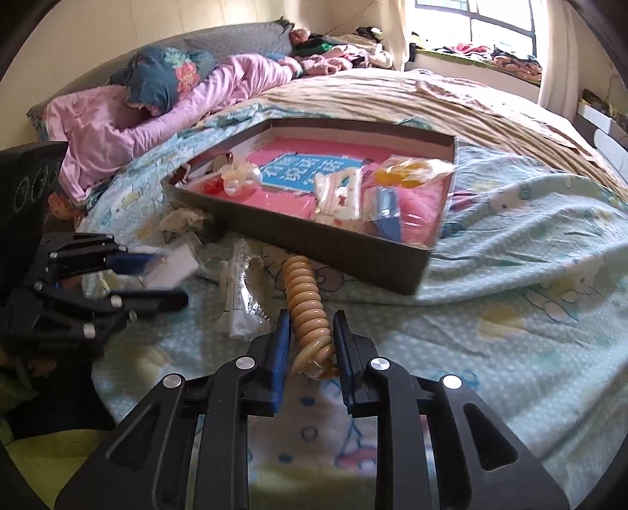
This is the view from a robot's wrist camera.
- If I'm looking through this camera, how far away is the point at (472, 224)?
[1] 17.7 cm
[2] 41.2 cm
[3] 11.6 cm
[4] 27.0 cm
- 1
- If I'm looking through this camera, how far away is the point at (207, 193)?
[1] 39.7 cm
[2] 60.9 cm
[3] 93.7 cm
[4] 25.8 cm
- 4
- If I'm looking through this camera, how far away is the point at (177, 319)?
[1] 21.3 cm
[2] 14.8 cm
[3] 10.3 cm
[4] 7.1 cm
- 2
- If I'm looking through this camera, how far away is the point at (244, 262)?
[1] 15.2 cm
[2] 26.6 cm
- 1
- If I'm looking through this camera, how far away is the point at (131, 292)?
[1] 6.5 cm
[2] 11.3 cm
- 2
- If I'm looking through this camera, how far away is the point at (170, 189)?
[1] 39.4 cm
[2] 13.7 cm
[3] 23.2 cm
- 3
